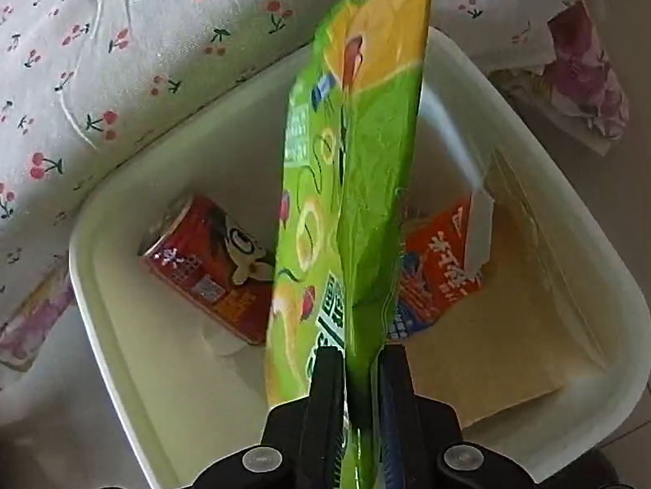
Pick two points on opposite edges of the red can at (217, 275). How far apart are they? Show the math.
Real size ≈ 4.7 cm
Opposite edges: (195, 305), (249, 235)
Apparent size = √((249 − 195)² + (305 − 235)²) = 88 px
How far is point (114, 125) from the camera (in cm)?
20.0
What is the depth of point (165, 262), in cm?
24.0
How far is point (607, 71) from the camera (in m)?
0.35
